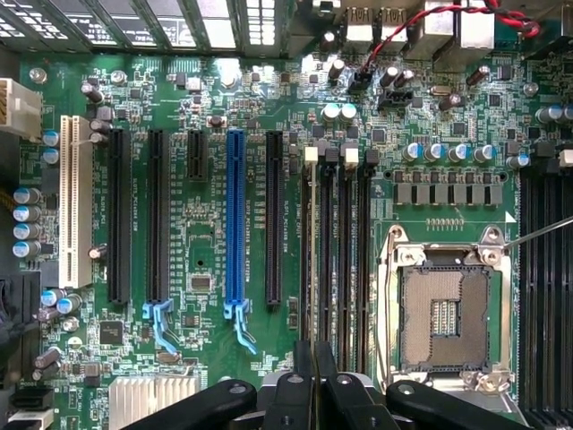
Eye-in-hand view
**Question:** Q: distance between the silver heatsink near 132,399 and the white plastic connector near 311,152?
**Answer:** 0.159 meters

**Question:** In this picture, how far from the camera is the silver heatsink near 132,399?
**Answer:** 0.183 meters

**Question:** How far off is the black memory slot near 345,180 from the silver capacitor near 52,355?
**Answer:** 0.182 meters

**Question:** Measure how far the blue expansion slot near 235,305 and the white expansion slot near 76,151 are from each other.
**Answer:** 0.111 meters

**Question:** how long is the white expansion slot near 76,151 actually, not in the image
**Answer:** 0.085 meters

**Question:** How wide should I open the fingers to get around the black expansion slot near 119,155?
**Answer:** 0.011 meters

